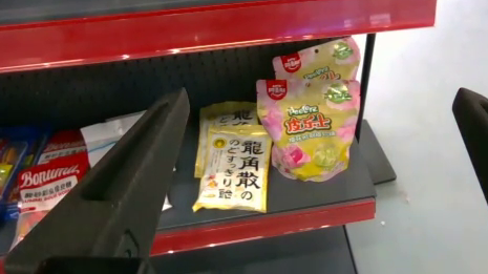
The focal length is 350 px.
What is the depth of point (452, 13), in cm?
194.0
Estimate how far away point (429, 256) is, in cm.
109.9
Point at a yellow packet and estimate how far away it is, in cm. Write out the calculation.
Pixel: (234, 181)
Endpoints: (206, 166), (268, 171)
Size in the image = sqrt((268 - 206)^2 + (171 - 166)^2) = 62 px
True size: about 12.0 cm
Distance = focal length * true size / size in the image = 350 * 12.0 / 62 = 67.7 cm
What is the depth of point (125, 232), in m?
0.079
